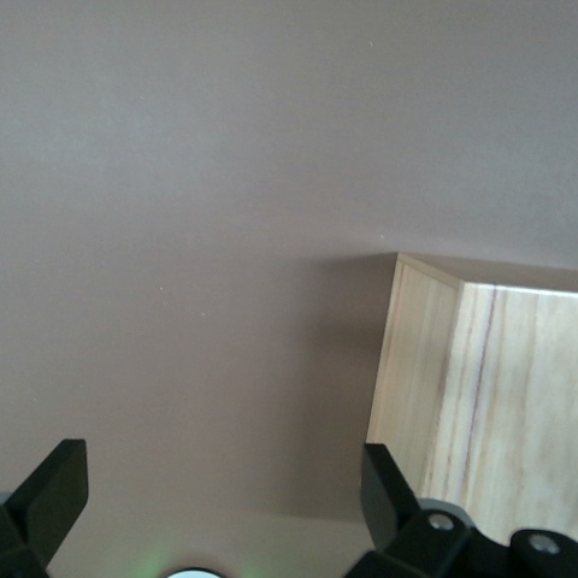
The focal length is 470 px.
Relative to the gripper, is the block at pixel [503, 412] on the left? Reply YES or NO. NO
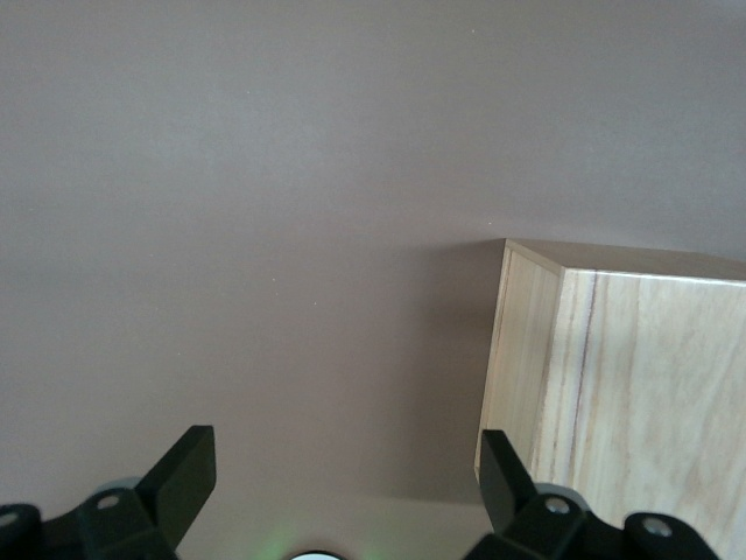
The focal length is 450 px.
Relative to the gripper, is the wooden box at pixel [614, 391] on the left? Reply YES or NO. NO
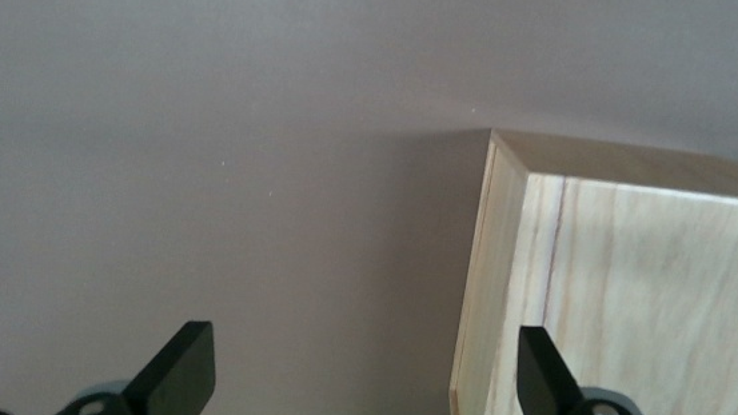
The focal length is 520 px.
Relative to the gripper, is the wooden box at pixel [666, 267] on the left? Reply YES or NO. NO
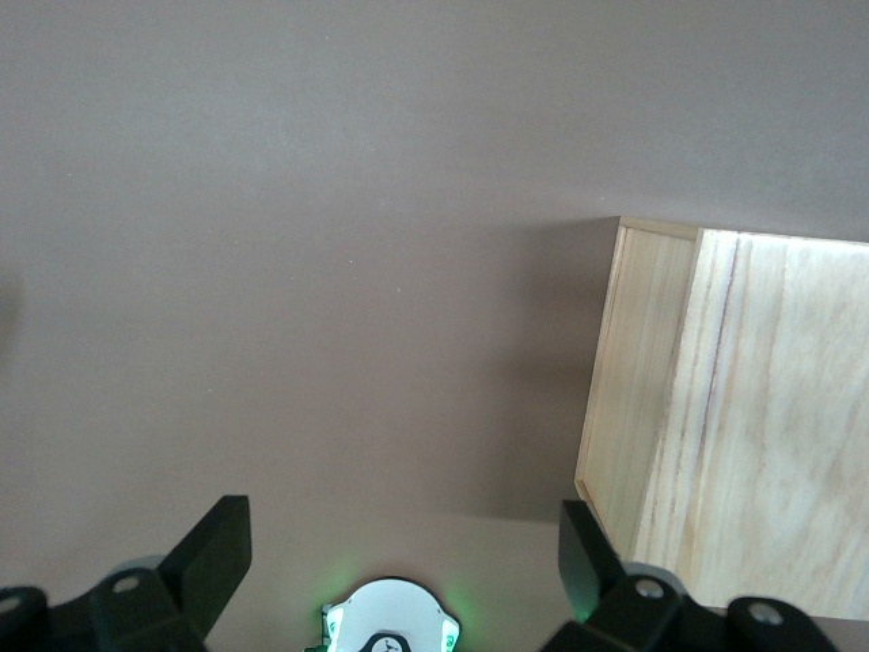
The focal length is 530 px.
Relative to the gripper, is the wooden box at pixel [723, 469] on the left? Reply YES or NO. NO
